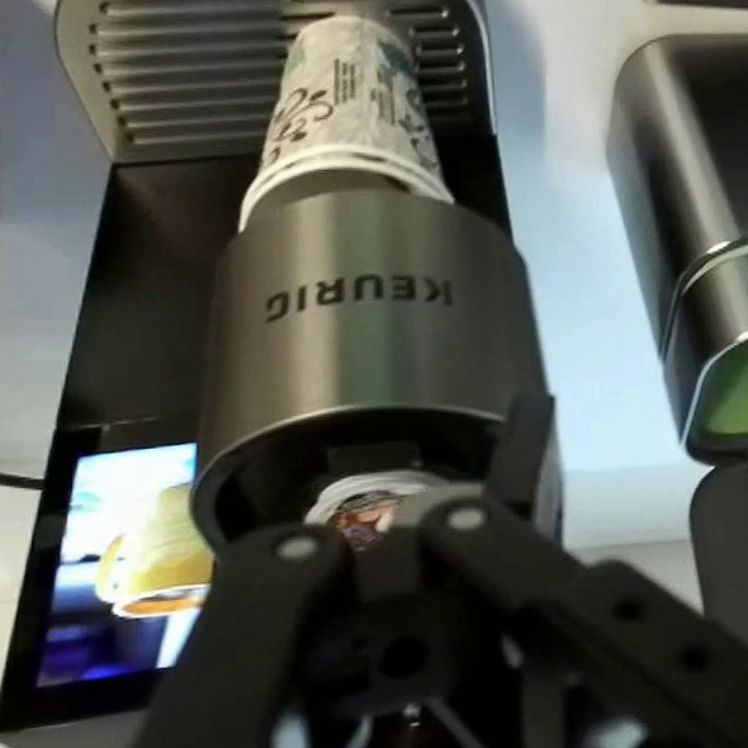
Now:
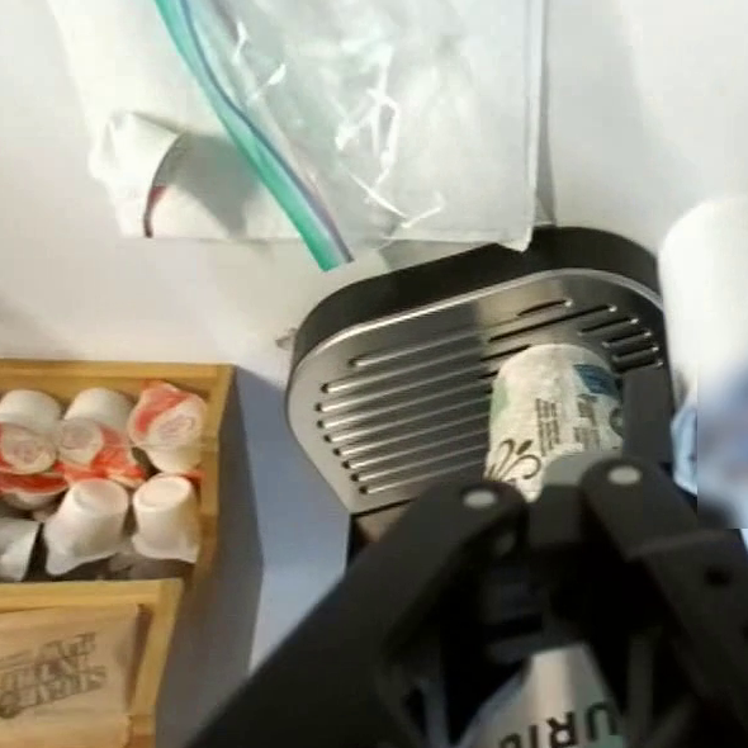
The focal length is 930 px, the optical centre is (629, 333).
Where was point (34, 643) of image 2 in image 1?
out of view
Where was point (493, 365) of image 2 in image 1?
[293, 27]
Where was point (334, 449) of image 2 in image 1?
[103, 83]
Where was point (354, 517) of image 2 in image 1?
[115, 168]
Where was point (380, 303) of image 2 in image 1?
out of view
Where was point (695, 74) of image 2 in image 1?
out of view
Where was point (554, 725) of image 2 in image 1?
[320, 288]
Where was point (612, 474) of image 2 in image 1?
on the gripper
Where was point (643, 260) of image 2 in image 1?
out of view
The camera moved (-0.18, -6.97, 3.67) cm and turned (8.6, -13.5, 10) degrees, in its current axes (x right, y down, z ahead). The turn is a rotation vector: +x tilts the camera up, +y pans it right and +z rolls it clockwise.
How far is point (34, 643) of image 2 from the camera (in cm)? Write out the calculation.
In image 1: out of view, so can't triangulate
Depth by eye ~ 35.3 cm
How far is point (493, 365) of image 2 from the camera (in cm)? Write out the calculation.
In image 1: (293, 27)
Lens distortion: small
Corrected for the turn = (293, 27) rotated by (-8.6, 13.5, -10) degrees = (500, 227)
Disparity in y = 227 - 365 = -138 px
Pixels from centre = 227 - 333 = -106 px
Depth = (focal length * move down - pixels from centre * move ahead) / disparity = (930 * (-6.97) - (-106) * 3.67) / (-138) = (-6482.1 - (-389.02)) / (-138) = -6093.08 / (-138) = 44.2 cm
